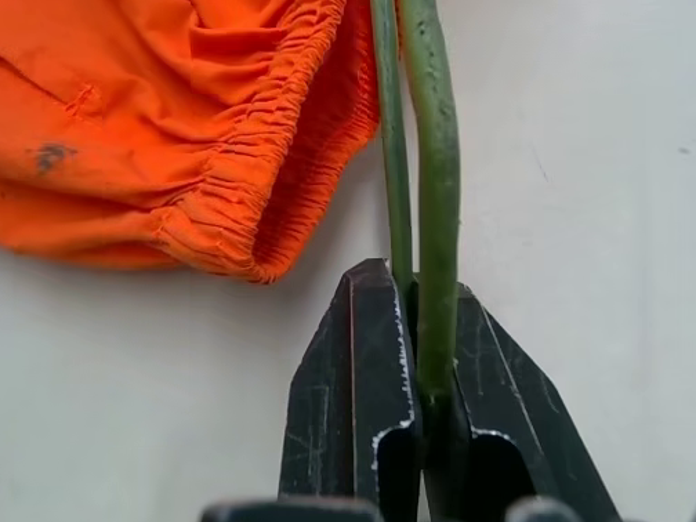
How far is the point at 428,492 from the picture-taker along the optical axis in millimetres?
68

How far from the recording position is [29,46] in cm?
13.5

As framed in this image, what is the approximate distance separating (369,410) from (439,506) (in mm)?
17

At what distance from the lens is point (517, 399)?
63mm

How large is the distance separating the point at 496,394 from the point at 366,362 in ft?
0.051

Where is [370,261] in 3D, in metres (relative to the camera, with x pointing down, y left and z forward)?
(0.000, -0.004, 0.086)

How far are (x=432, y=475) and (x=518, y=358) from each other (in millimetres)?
18

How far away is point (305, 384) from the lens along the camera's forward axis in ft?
0.216

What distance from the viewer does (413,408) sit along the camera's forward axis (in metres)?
0.060

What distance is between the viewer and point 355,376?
0.063 meters

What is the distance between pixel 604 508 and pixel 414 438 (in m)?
0.020

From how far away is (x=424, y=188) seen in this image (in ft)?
0.198

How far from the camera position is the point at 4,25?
0.139 metres

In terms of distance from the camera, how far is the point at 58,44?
13.7 cm

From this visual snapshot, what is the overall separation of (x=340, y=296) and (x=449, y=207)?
25mm

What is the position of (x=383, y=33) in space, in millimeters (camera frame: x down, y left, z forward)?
(-39, -6, 92)

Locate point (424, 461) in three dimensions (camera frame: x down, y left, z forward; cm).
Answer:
(2.5, -1.0, 6.8)
